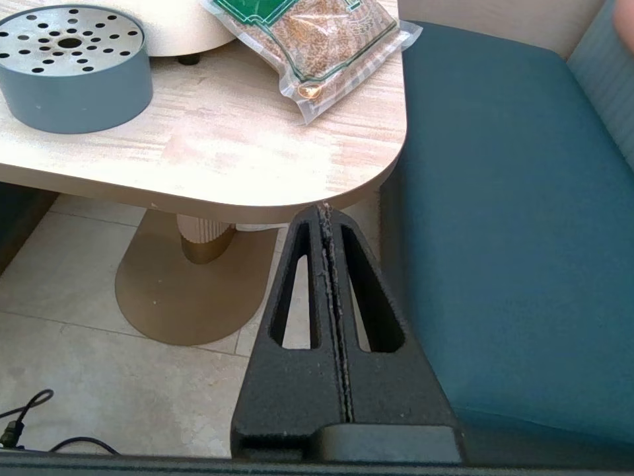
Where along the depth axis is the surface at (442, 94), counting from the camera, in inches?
42.1
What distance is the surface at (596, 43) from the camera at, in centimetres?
122.2
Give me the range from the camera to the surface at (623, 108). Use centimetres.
109.3
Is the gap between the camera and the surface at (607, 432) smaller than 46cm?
no
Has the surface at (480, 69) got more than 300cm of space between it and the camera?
no
